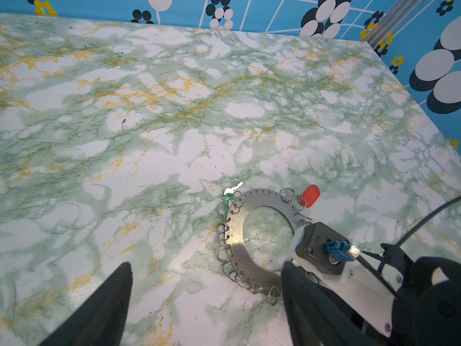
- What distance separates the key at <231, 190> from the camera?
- 0.308 metres
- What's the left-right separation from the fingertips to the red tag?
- right by 0.183 metres
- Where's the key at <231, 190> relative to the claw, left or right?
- right
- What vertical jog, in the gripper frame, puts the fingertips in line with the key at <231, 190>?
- down by 0.090 metres
